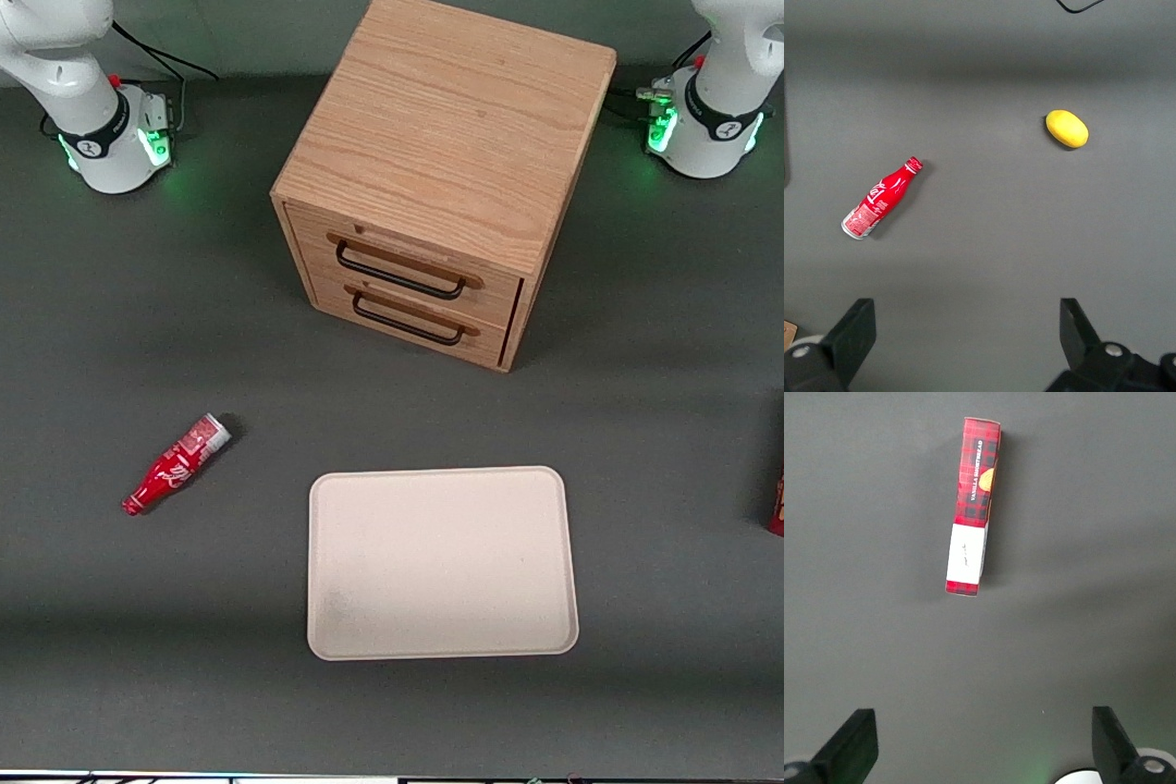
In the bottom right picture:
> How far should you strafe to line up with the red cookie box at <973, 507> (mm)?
Just about 29 millimetres left.
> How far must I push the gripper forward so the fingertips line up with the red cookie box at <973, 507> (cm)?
Around 30.3 centimetres forward.
